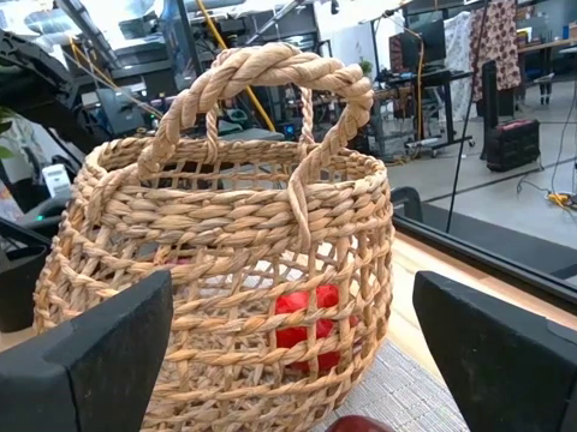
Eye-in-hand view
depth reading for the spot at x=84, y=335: 65 mm
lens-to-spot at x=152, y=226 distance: 177 mm
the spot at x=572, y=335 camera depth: 72 mm
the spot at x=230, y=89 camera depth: 120 mm
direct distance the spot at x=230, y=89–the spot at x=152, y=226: 85 mm
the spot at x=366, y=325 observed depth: 223 mm
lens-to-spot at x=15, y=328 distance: 542 mm
